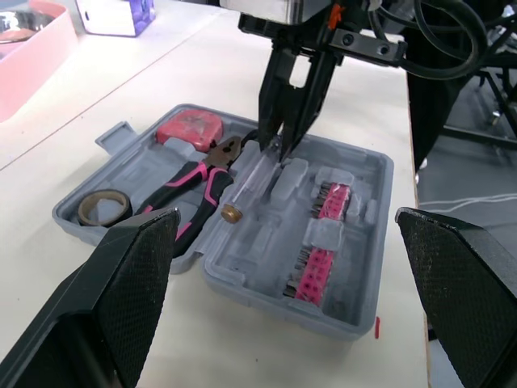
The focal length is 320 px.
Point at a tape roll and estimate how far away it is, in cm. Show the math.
Position in the image: (90, 201)
Edge pixels: (78, 208), (132, 208)
Size in the image = 132 - 78 = 54 px
Real size ~ 4.1 cm
Depth = focal length * real size / size in the image = 320 * 4.1 / 54 = 24.3 cm
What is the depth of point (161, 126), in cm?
33.3
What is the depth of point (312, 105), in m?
0.20
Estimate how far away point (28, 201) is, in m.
0.27
